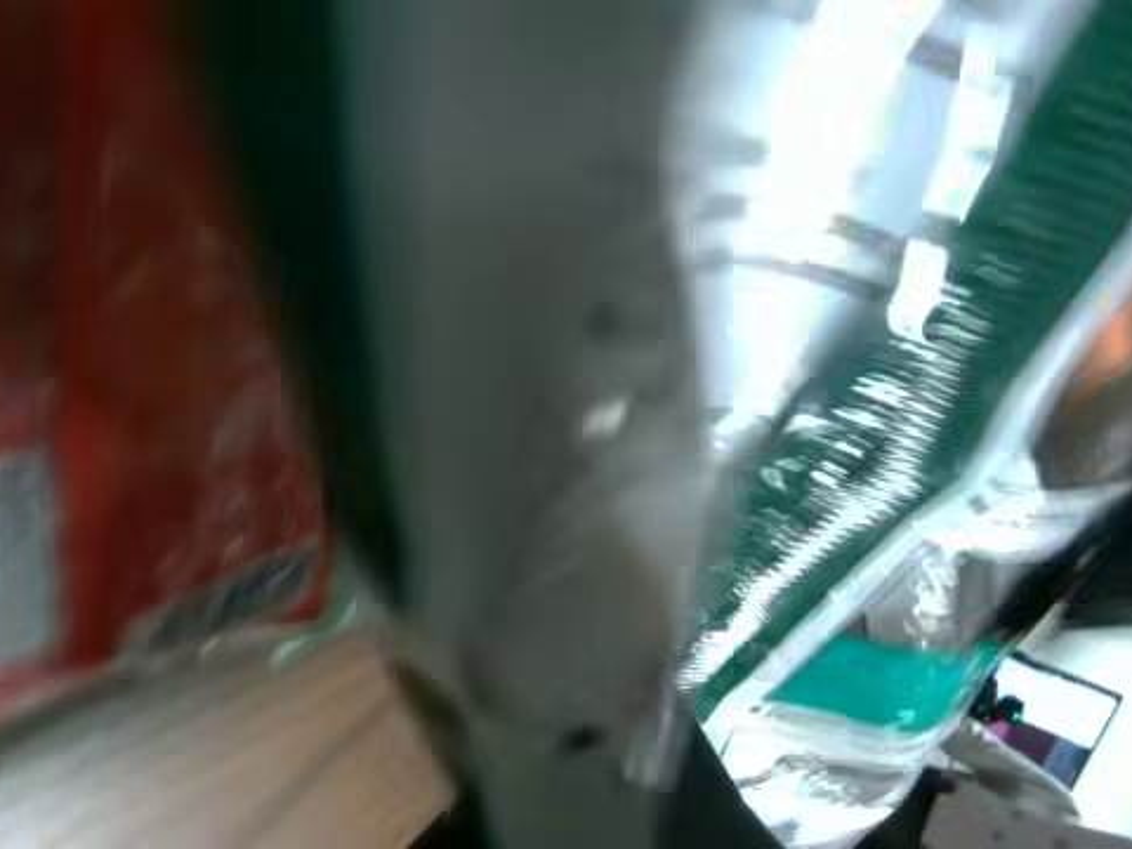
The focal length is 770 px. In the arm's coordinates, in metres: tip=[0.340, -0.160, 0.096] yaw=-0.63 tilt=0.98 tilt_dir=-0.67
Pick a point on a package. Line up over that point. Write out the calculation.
Package: pixel (76, 508)
Where the gripper would land: (224, 502)
Error right in the picture: about -0.022 m
Error up in the picture: about 0.012 m
Picture right, in the arm's axes = (cos(yaw), sin(yaw)) = (cos(-0.63), sin(-0.63)) = (0.808, -0.589)
Picture up, in the arm's axes = (-sin(yaw), cos(yaw)) = (0.589, 0.808)
Move = error right * picture right + error up * picture up = -0.022 * (0.808, -0.589) + 0.012 * (0.589, 0.808) = (-0.011, 0.023) m
Target = tip + move = (0.340, -0.160) + (-0.011, 0.023) = (0.329, -0.137) m
Distance to move = sqrt((-0.011)^2 + 0.023^2) = 0.025 m
Lined up to begin with (within 0.02 m)? 0.025 >= 0.02, so no
